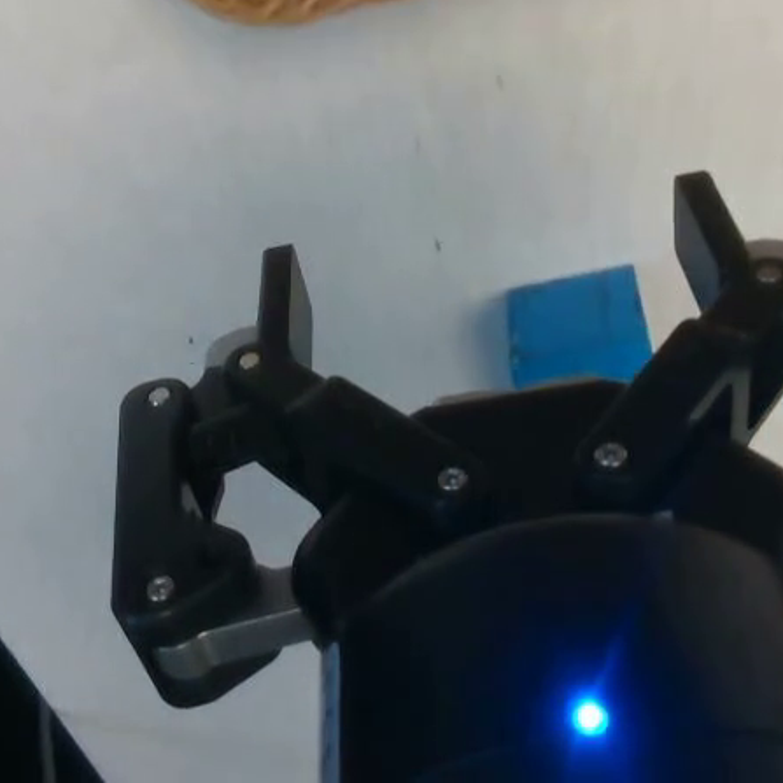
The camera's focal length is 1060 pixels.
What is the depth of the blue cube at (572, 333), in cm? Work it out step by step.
Actual span ≈ 4.8 cm
Endpoints: (508, 346), (645, 319)
Apparent span = sqrt((645 - 508)^2 + (346 - 319)^2) = 140 px
Depth = focal length * actual span / apparent span = 1060 * 4.8 / 140 = 36.3 cm
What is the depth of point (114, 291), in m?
0.433
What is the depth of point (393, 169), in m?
0.389
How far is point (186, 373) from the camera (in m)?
0.456
